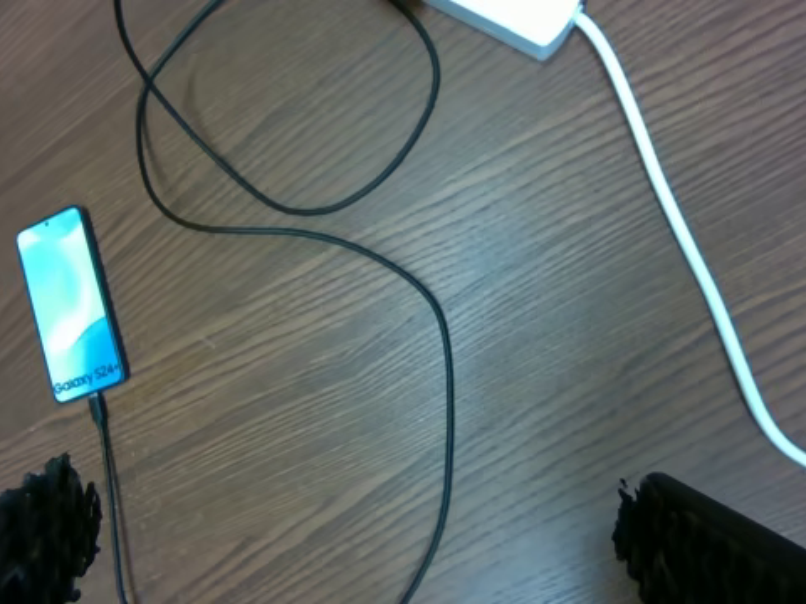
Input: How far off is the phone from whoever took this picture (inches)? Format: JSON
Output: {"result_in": 18.3}
